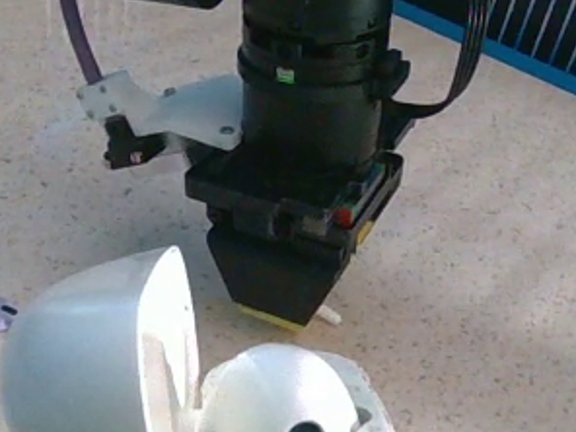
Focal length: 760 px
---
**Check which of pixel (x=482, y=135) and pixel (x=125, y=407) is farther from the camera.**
pixel (x=482, y=135)

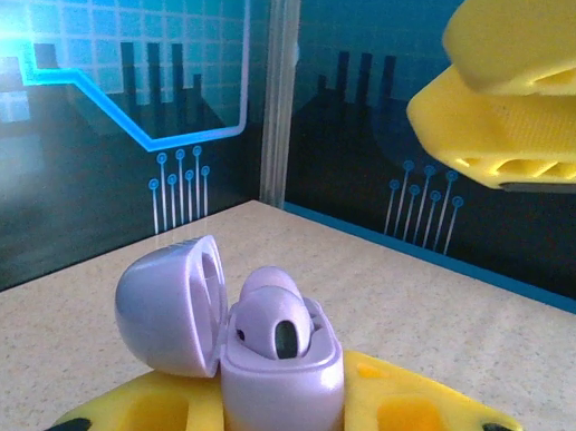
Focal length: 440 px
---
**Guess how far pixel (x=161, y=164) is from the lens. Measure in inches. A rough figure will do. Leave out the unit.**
27

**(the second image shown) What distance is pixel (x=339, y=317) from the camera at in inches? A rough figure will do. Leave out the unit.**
21

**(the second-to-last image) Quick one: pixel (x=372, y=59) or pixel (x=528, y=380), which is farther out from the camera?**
pixel (x=528, y=380)

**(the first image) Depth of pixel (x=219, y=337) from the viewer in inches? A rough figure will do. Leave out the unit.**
14

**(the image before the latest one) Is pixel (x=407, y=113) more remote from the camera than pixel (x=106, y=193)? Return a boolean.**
false

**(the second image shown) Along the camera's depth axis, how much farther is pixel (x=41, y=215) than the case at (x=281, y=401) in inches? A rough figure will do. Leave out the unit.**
19

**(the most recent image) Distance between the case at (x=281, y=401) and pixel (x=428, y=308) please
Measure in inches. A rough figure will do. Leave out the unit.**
22

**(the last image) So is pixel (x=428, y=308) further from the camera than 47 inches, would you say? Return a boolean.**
false

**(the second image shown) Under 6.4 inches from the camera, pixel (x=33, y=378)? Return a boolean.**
false

